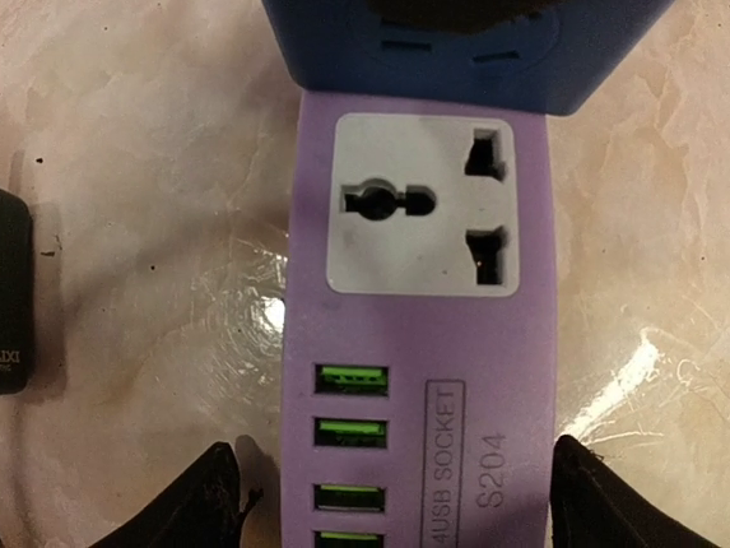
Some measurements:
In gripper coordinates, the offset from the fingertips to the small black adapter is 4.2 in to the left, 2.0 in up and 1.0 in forward.
